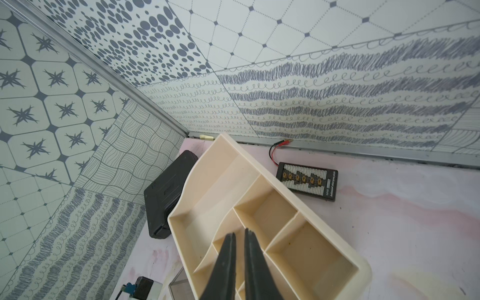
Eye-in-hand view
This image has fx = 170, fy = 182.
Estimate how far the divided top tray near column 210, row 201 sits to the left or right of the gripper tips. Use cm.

Left 4.3 centimeters.

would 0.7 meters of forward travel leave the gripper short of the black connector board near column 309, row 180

No.

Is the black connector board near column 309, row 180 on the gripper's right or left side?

Right.

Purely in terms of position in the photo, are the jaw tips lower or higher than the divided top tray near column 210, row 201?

Lower.

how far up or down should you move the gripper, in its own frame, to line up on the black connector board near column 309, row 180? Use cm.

Down 16.7 centimeters.

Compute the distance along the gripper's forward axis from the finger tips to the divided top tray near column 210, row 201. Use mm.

133 millimeters.

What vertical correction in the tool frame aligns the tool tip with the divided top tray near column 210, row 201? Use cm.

Down 9.7 centimeters.

